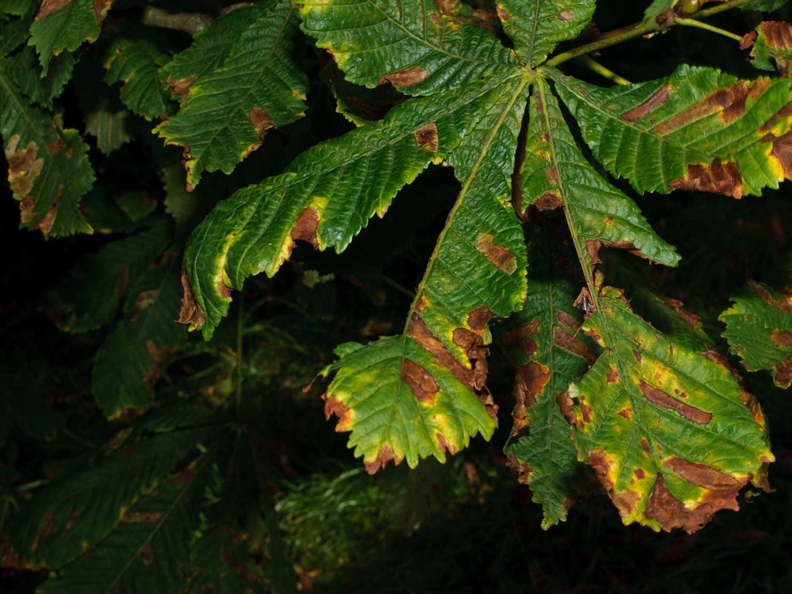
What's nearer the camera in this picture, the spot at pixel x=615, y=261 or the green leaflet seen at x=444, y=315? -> green leaflet seen at x=444, y=315
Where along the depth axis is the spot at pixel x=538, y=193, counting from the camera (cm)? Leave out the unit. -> 34.1
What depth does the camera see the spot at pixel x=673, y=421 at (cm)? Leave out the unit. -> 32.9
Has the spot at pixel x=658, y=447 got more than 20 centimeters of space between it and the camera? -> yes
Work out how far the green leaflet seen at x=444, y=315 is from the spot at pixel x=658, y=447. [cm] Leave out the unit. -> 8.7
